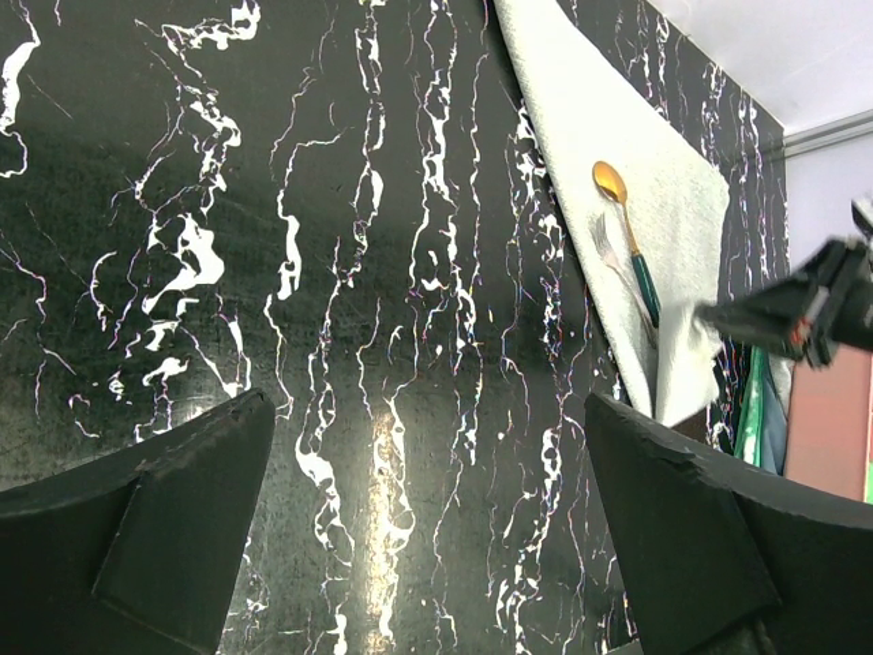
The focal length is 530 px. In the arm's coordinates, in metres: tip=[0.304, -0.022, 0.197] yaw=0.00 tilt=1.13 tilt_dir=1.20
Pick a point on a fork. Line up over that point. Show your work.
Fork: pixel (598, 232)
Going straight down, the gripper lands at: (229, 401)
Gap right in the image ≈ 0.336 m
Gap up in the image ≈ 0.168 m
Image right, in the arm's axes = (cos(yaw), sin(yaw)) = (cos(0.00), sin(0.00)) = (1.000, 0.000)
Image up, in the arm's axes = (-sin(yaw), cos(yaw)) = (0.000, 1.000)
Move = gap right × image right + gap up × image up = 0.336 × (1.000, 0.000) + 0.168 × (0.000, 1.000) = (0.336, 0.168) m
Goal = tip + move = (0.304, -0.022) + (0.336, 0.168) = (0.640, 0.146) m
Length of the move = √(0.336² + 0.168²) = 0.376 m
Already lined up (within 0.02 m)? 0.376 ≥ 0.02, so no
